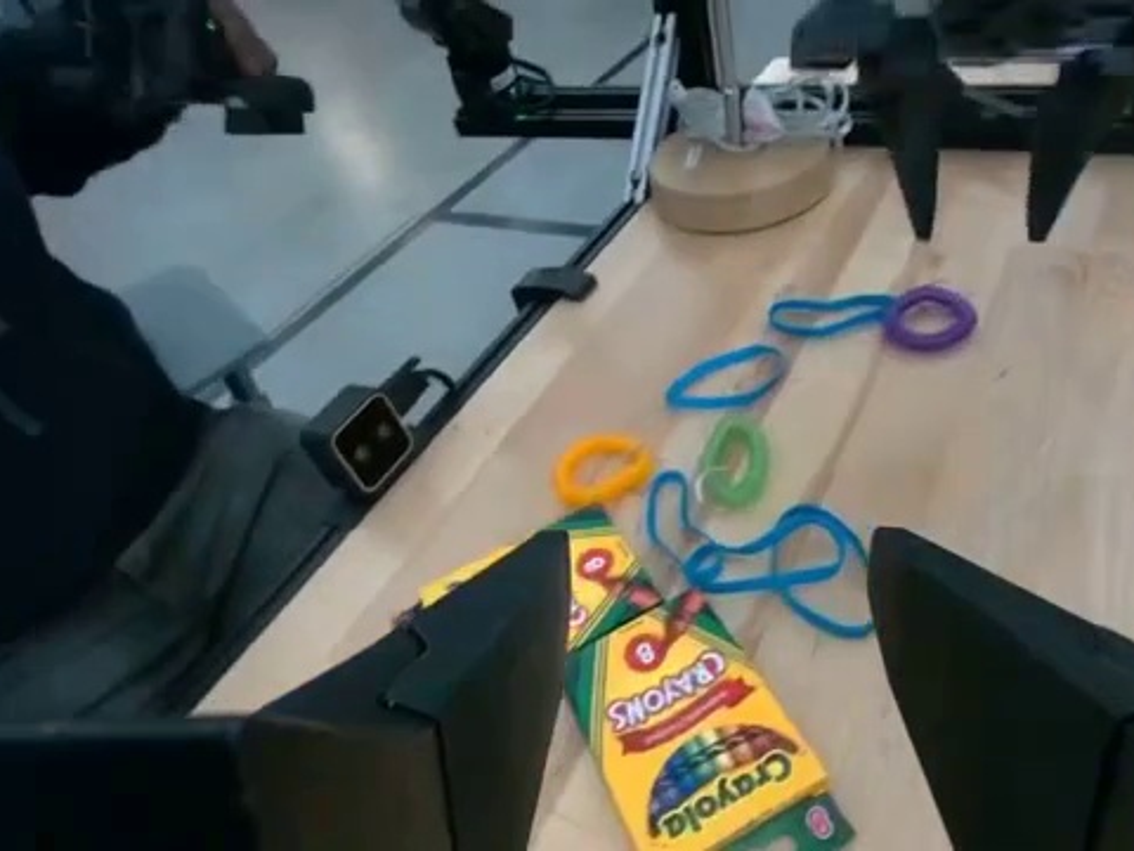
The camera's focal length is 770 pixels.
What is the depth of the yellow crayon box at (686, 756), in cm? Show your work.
Real size ≈ 7.1 cm
Edges: (611, 791), (783, 712)
Size in pixels = √((783 − 611)² + (791 − 712)²) = 189 px
Depth = focal length × real size ÷ size in pixels = 770 × 7.1 ÷ 189 = 28.9 cm
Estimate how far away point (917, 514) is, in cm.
35.4
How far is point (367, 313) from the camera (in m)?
2.325
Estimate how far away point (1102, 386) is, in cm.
38.7
